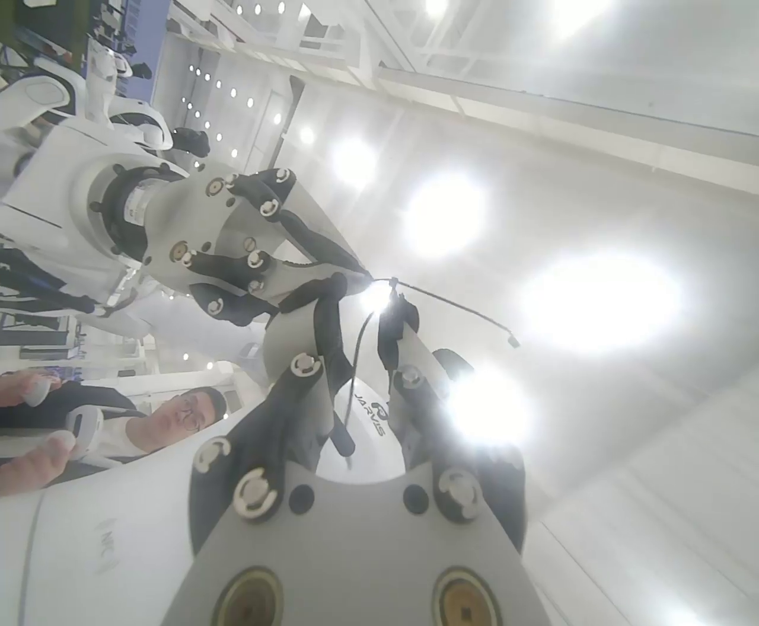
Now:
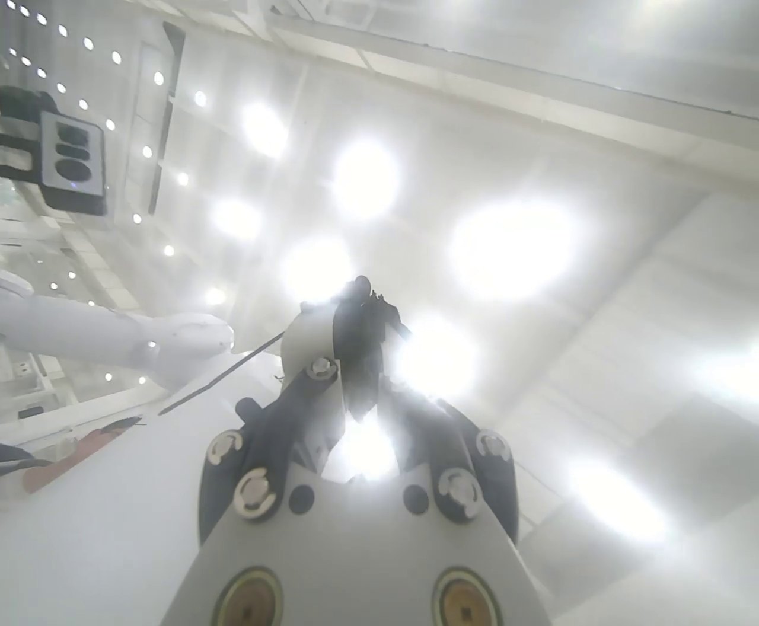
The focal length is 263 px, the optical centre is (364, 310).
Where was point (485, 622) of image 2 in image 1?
on the gripper
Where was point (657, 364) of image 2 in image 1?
out of view
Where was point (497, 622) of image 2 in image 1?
on the gripper
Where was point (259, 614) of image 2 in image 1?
on the gripper
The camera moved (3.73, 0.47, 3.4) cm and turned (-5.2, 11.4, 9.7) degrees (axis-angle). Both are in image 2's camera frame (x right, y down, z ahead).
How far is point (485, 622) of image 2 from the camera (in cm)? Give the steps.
Same point in image 1: it moves with the camera, so can't triangulate
Depth by eye ≈ 4.6 cm
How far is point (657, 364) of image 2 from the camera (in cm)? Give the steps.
Same point in image 1: out of view, so can't triangulate
Depth by eye ≈ 151.6 cm
